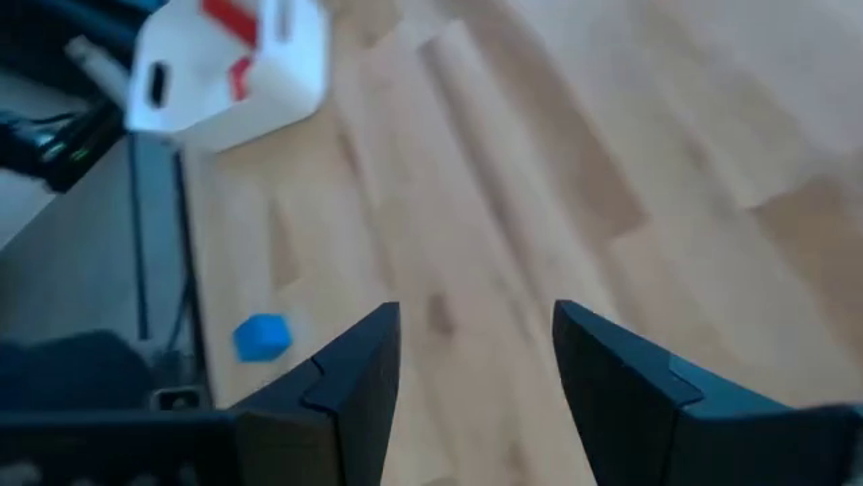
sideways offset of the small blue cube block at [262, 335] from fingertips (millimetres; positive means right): -158
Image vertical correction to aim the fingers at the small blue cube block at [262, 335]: down
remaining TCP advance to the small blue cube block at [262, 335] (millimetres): 213
